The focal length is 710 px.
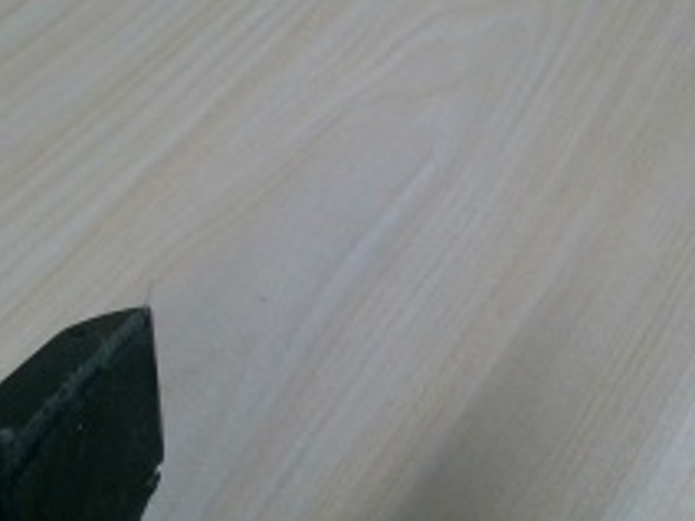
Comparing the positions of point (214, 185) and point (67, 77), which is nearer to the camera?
point (214, 185)

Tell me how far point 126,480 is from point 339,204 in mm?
114

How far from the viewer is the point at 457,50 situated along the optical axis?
0.21 meters

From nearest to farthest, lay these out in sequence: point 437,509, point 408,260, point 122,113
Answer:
point 437,509 → point 408,260 → point 122,113

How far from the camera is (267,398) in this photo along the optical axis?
16.5cm

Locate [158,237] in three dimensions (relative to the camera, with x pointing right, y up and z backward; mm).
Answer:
(-48, 6, -187)

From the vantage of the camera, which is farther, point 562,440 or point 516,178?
point 516,178

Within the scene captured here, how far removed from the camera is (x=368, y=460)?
15.7 centimetres

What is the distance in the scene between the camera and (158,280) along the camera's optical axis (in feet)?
0.59

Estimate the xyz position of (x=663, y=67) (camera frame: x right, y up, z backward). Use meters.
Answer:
(0.092, 0.056, -0.206)

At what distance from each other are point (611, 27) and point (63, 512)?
20.3 centimetres

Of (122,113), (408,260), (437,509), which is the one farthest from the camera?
(122,113)

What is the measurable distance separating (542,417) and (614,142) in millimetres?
82

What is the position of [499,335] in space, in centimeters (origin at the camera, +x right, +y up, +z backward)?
(3.7, -1.8, -17.0)

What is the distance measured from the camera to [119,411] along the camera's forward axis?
0.08 metres

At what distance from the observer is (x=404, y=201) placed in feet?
0.62

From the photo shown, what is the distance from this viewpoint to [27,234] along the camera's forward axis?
18.9 centimetres

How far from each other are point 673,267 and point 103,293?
5.64 inches

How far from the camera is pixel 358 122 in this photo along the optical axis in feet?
0.66

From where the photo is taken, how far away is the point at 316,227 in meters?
0.19

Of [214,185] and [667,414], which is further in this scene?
[214,185]

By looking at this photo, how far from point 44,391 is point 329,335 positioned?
102 mm

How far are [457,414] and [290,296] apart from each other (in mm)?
50
